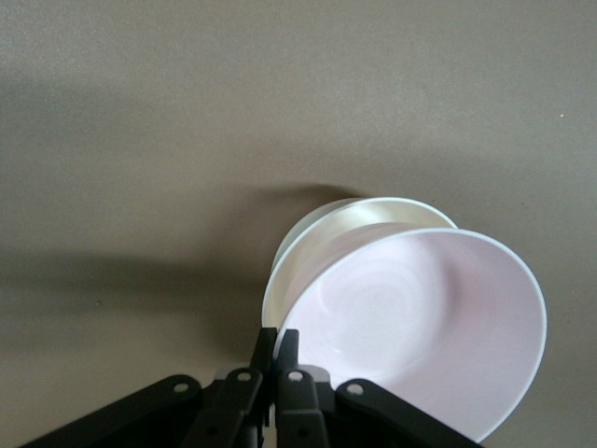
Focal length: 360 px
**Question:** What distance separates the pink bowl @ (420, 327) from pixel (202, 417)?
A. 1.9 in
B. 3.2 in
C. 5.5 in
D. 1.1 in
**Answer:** C. 5.5 in

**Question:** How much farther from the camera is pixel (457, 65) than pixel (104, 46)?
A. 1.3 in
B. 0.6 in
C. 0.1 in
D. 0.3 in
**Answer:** A. 1.3 in

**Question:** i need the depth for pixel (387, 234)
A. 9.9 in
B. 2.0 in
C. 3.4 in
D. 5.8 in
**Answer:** D. 5.8 in

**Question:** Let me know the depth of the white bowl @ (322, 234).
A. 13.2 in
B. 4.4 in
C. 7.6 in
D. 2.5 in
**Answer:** C. 7.6 in

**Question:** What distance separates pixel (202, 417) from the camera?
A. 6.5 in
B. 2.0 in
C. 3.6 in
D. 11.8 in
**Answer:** C. 3.6 in

